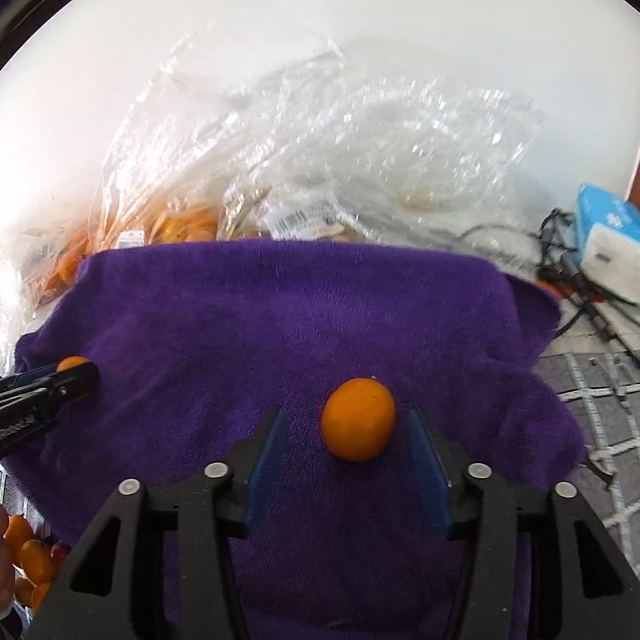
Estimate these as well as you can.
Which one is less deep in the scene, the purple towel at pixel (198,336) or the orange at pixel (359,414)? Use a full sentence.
Comparing how far the purple towel at pixel (198,336) and the orange at pixel (359,414) are from the camera, the nearer is the orange.
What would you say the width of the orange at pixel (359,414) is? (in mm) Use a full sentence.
A gripper closing on the orange at pixel (359,414) needs an opening of about 30 millimetres.
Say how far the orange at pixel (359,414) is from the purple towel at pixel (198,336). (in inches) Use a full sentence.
Going straight from the orange at pixel (359,414) to the purple towel at pixel (198,336) covers 4.9 inches.
